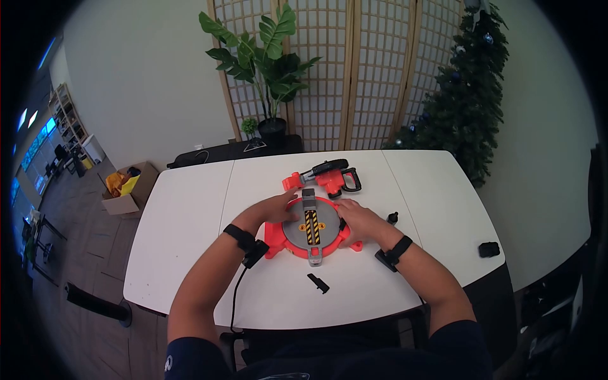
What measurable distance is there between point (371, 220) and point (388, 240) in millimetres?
63

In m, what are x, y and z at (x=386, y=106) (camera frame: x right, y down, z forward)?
(0.549, -0.609, 1.191)

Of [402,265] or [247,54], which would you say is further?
[247,54]

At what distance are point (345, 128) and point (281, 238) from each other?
1.061m

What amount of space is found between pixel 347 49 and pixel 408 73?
45.5 centimetres

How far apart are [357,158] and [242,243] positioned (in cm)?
53.3

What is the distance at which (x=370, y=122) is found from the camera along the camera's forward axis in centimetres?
128.2

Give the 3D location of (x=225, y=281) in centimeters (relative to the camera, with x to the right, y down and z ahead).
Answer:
(-15.8, 17.0, 32.0)

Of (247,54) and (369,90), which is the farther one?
(369,90)

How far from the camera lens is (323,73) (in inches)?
39.80

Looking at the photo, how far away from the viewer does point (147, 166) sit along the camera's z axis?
4.264 feet

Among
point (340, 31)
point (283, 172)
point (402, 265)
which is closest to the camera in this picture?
point (402, 265)

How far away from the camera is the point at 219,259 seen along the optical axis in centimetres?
31.2

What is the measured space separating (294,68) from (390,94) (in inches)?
26.08

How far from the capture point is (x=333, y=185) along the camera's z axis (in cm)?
58.0

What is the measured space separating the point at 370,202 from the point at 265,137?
2.776 feet

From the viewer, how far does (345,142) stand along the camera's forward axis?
139.6 cm

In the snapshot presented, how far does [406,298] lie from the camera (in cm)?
38.4

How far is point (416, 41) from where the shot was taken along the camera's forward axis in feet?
2.633

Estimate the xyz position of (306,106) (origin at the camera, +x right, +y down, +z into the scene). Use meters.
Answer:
(-0.014, -0.566, 1.187)

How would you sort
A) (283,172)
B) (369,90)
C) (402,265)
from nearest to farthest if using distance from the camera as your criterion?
(402,265)
(283,172)
(369,90)

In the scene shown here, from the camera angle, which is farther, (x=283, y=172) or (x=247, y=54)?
(x=247, y=54)

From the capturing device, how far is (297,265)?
0.472 metres
